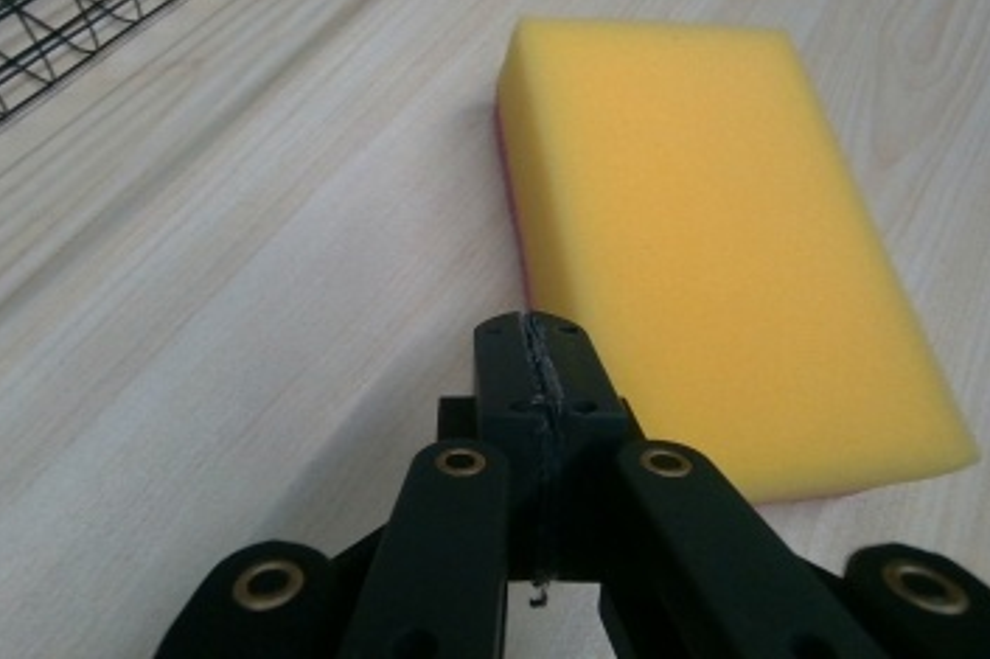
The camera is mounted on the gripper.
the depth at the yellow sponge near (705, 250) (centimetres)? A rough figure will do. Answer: 12 centimetres.
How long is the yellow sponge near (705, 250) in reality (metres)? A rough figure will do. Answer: 0.11 metres.
